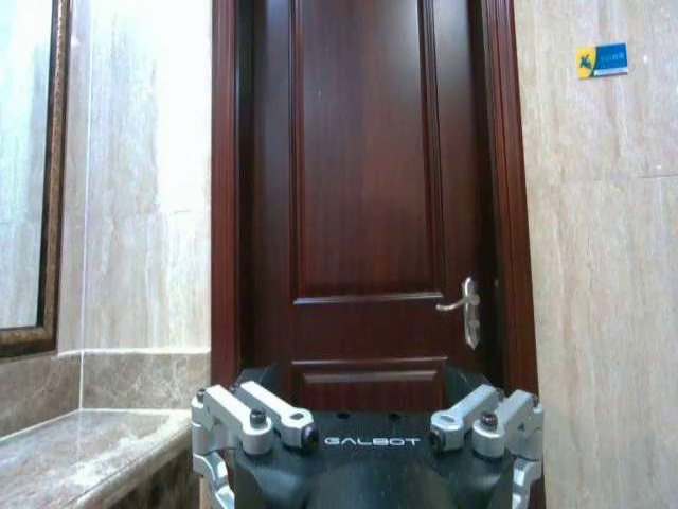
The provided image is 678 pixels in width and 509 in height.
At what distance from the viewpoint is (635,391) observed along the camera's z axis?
32.84 inches

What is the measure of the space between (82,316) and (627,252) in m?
1.47

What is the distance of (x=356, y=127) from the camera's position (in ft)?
3.47

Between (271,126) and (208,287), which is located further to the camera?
(271,126)

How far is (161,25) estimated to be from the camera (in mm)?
1035

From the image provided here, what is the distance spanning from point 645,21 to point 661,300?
557 mm

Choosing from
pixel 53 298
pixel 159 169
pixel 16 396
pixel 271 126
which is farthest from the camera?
pixel 271 126

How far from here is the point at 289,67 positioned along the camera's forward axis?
109.3 cm

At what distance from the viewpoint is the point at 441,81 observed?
104.4cm

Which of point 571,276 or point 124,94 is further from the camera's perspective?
point 124,94

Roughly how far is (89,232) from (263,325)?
540 millimetres

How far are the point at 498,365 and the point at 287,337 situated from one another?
587mm

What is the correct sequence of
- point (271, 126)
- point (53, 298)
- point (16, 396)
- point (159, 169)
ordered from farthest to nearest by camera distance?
point (271, 126)
point (159, 169)
point (53, 298)
point (16, 396)

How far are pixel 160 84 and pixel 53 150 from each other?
0.30 meters

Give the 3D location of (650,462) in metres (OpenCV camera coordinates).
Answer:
(0.730, 0.369, 0.817)

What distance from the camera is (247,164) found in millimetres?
1018

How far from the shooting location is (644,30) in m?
0.92

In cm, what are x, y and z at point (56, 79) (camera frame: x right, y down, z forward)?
(-77.0, -35.6, 90.5)

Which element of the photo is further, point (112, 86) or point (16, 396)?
point (112, 86)

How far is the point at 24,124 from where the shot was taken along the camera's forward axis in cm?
94.2

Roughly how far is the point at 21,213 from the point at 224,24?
0.72m

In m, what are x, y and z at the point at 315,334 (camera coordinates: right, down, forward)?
(-0.088, 0.169, 1.006)

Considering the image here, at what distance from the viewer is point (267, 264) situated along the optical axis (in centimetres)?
103.3
